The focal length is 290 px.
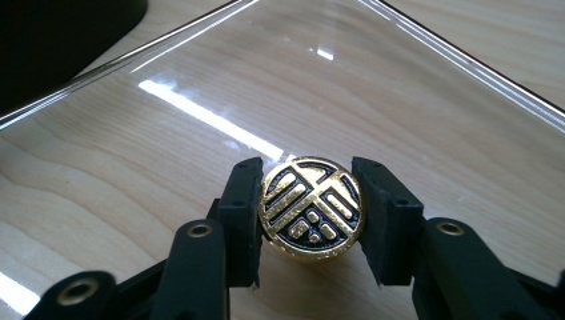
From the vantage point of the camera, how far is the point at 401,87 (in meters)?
0.16

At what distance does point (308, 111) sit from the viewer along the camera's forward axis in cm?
15.4

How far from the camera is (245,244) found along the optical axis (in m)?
0.07

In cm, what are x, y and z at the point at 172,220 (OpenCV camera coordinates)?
(-4.7, 2.6, 12.4)

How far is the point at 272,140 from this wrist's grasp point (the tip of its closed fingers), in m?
0.04

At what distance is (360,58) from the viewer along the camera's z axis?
175mm

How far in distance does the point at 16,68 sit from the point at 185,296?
0.16 metres

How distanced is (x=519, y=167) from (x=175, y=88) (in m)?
0.18

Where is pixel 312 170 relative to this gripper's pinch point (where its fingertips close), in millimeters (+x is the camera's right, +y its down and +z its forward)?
(1, -3, -23)

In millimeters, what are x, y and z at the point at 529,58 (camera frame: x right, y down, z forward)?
(150, -62, 174)

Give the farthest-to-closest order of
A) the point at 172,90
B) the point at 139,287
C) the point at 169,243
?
the point at 172,90
the point at 169,243
the point at 139,287

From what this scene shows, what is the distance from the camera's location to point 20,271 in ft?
0.38

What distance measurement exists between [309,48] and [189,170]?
0.10 metres

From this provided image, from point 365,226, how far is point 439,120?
0.318 ft

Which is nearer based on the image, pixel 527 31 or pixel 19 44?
pixel 19 44

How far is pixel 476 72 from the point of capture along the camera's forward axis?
0.17 meters

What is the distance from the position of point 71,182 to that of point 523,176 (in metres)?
0.21

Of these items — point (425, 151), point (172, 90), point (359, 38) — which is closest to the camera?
point (425, 151)

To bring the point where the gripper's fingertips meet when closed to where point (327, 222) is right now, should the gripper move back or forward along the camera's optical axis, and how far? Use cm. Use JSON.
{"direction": "back", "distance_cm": 3.1}

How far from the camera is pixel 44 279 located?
4.44 inches

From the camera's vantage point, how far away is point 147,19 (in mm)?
195

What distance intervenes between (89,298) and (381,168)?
3.10 inches

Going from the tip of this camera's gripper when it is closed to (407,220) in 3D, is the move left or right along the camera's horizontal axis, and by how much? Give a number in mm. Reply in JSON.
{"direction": "right", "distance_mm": 21}

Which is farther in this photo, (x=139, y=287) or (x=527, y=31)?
(x=527, y=31)

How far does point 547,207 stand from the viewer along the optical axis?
0.13m

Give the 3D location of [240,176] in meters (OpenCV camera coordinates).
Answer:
(-0.012, 0.005, 0.087)
